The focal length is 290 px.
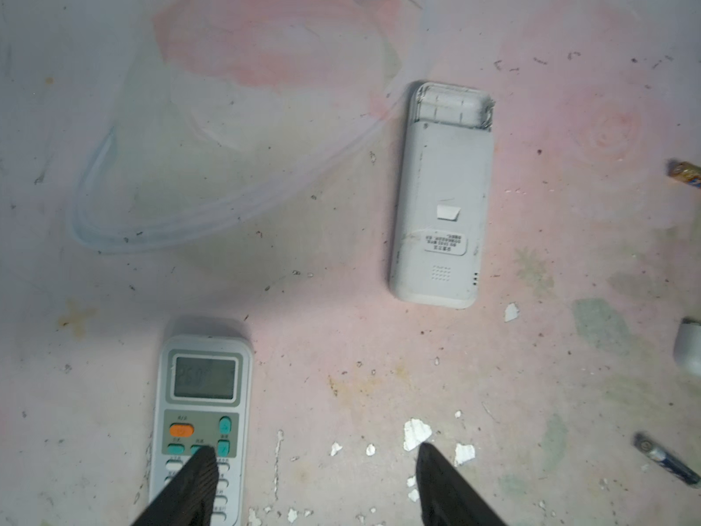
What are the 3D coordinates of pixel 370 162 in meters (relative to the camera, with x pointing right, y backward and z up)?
(0.012, -0.211, 0.063)

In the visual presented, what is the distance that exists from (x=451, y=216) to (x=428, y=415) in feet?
0.404

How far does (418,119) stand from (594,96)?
0.434 feet

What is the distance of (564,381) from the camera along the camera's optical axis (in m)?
0.219

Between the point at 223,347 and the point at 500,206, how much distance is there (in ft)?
0.676

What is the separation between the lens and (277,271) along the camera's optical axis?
19.2 cm

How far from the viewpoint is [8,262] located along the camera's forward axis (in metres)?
0.162

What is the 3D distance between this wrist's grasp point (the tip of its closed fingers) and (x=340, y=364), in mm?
104

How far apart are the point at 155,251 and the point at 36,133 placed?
0.105 meters

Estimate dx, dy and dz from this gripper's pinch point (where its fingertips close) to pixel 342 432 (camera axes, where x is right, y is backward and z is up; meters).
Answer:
(0.007, -0.100, -0.047)

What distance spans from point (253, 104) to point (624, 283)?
28.3cm

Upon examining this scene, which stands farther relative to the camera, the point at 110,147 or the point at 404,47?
the point at 404,47

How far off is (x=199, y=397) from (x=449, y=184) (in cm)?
19.7

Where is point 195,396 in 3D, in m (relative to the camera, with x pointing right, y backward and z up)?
(-0.093, -0.160, -0.074)

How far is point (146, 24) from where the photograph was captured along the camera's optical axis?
0.192 meters

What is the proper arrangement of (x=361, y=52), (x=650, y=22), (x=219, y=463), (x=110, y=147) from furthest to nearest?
(x=650, y=22) > (x=361, y=52) > (x=110, y=147) > (x=219, y=463)

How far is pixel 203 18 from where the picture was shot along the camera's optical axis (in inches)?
7.85

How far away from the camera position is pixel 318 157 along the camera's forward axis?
0.204 metres

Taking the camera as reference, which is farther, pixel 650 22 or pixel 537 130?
pixel 650 22

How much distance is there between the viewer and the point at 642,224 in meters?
0.240

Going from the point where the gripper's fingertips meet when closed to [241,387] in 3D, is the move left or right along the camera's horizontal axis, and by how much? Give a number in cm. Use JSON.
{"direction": "left", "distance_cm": 5.3}

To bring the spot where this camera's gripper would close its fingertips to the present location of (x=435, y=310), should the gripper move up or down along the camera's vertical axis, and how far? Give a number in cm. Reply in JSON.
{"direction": "up", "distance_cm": 2.6}

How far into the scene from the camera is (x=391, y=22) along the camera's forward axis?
22.2 centimetres

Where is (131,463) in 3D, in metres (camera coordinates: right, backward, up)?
(-0.140, -0.163, -0.119)

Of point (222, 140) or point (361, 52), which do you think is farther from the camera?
point (361, 52)

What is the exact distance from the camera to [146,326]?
0.568 feet

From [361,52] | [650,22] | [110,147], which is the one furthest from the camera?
[650,22]
